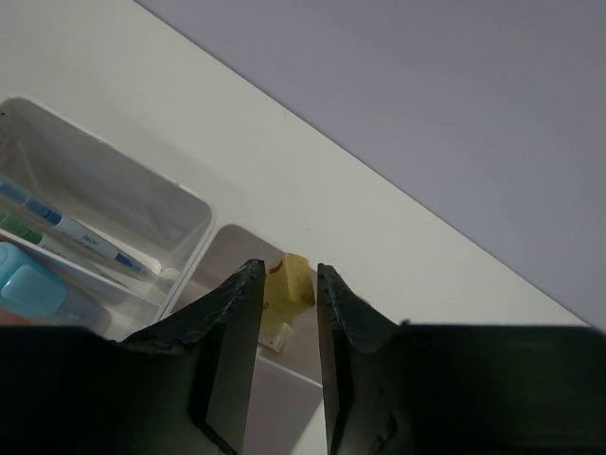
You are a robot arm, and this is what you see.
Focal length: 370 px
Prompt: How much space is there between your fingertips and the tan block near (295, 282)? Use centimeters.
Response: The Euclidean distance from the gripper fingertips to the tan block near (295, 282) is 0.5 cm.

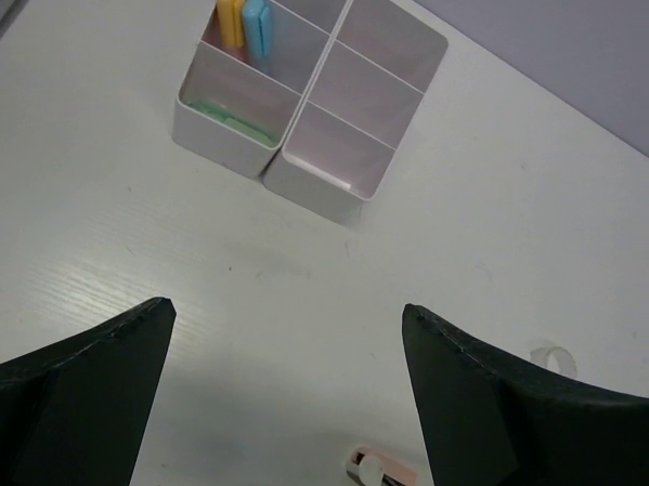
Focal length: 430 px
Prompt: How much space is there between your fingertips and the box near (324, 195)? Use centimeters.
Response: The Euclidean distance from the gripper fingertips to the box near (324, 195) is 26.3 cm.

